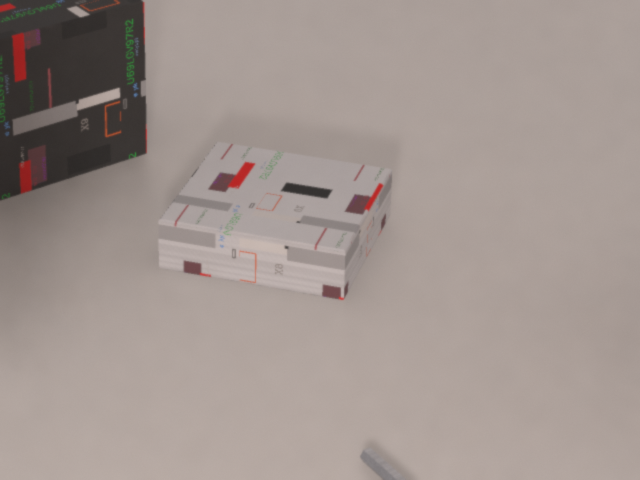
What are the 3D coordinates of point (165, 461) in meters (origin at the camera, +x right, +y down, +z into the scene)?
(-0.058, 0.083, 0.795)

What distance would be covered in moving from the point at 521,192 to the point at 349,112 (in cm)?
11.2

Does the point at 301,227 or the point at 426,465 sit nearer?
the point at 426,465

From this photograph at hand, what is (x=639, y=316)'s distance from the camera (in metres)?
0.89

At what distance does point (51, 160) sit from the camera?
97.3cm

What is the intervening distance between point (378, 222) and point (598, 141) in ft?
0.49

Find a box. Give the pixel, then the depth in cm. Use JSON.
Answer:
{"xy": [276, 220], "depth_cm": 90.6}

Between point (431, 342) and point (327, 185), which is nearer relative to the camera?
point (431, 342)

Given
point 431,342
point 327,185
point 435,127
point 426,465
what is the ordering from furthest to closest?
point 435,127 > point 327,185 > point 431,342 > point 426,465

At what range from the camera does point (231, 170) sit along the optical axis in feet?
3.10

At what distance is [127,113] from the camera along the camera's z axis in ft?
3.25

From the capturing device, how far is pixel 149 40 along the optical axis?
112.0 cm

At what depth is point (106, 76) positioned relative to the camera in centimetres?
97.3

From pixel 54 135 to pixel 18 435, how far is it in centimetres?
20.2

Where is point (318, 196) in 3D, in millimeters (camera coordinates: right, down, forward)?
(-1, -19, 925)

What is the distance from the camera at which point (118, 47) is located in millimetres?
970

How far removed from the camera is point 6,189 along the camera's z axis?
96.4cm
